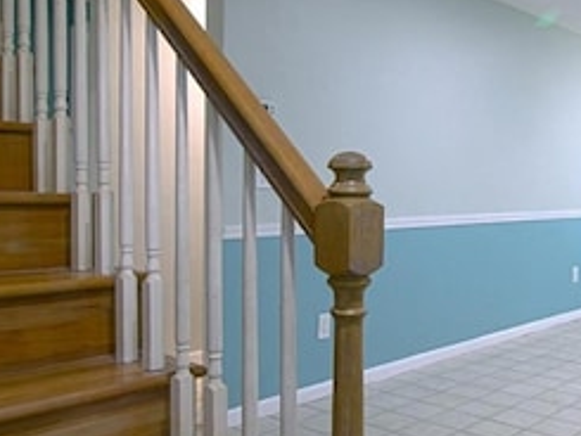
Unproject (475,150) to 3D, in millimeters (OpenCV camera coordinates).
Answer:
(1241, -450, 4428)

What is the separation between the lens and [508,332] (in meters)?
4.77

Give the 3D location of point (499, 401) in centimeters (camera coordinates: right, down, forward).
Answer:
(110, 96, 349)

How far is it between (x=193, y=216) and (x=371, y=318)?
1.14 metres

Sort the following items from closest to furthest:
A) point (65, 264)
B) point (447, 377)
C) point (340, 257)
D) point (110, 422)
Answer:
point (340, 257) < point (110, 422) < point (65, 264) < point (447, 377)

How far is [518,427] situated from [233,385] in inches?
52.6

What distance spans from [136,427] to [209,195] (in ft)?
1.72

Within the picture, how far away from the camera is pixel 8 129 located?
200 centimetres

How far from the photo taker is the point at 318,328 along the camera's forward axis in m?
3.54

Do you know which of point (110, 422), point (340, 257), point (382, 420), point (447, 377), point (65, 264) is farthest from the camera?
point (447, 377)

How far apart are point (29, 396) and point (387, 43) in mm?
2938

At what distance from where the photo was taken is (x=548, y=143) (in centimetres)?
505

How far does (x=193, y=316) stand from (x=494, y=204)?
2088 mm

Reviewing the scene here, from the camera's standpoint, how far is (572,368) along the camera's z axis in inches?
159

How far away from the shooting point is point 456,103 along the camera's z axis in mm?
4268

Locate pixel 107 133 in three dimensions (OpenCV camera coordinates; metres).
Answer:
(-0.43, -0.21, 1.80)

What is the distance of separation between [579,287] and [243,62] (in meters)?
3.68

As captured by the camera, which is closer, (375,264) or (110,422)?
(375,264)

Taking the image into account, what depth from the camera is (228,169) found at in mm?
3639

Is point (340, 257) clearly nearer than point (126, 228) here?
Yes

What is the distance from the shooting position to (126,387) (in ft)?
4.91

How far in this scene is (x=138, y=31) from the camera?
3.98m

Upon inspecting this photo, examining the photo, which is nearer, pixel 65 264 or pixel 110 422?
pixel 110 422
